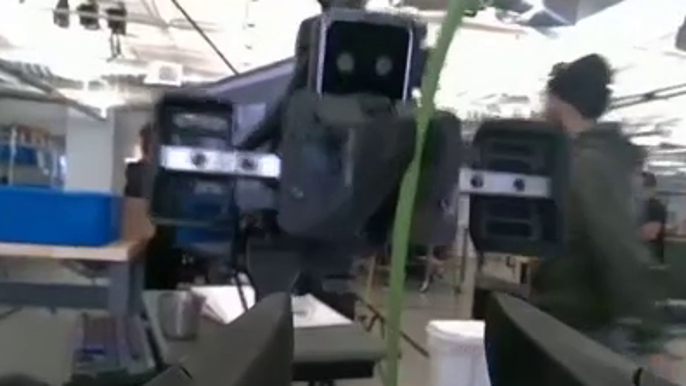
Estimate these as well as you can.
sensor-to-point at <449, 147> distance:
0.20 meters.
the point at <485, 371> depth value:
3.17 meters.
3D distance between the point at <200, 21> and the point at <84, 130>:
1.35 meters.
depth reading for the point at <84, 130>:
4.78 meters.
